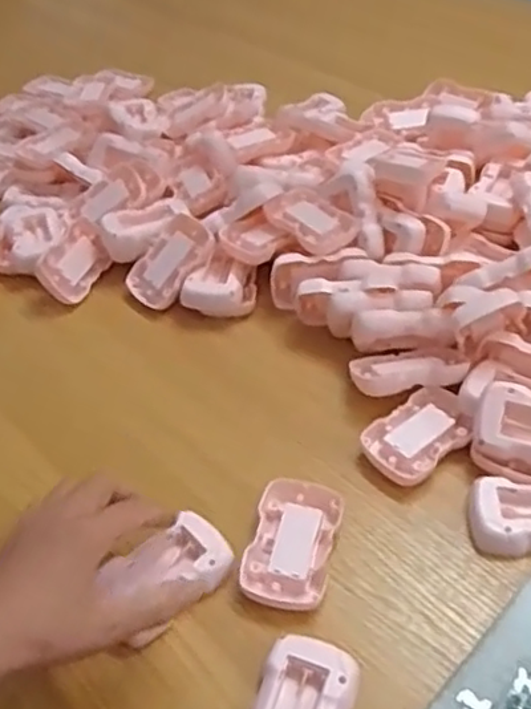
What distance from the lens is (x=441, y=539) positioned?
518mm

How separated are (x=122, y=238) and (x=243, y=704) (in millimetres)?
412

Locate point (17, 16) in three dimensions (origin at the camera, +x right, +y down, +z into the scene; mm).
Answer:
(-413, -563, 1247)

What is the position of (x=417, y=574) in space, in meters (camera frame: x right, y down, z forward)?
(0.096, 0.138, 0.497)

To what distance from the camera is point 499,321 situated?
58.3 cm

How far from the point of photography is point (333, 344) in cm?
64.8

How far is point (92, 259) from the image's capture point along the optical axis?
28.31 inches

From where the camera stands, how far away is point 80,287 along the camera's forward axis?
27.68 inches

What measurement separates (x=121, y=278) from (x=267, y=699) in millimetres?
411

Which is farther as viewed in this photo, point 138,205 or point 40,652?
point 138,205

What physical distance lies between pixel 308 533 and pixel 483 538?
11.3 cm

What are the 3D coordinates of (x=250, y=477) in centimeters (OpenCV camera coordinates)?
(-1.1, 8.8, 56.1)

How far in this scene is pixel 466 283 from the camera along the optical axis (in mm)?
611

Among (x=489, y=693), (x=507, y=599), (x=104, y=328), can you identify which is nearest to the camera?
(x=489, y=693)

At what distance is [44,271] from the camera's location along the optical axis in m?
0.680

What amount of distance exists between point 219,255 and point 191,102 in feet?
0.969

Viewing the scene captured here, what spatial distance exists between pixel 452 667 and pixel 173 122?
68.1 cm

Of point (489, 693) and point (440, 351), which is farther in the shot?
point (440, 351)

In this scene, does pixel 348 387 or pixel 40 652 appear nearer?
pixel 40 652

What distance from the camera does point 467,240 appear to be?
70.4 cm

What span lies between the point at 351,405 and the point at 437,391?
66 millimetres

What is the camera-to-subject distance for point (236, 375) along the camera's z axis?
0.631 metres

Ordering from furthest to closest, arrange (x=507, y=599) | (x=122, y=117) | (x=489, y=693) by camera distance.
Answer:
(x=122, y=117) > (x=507, y=599) > (x=489, y=693)
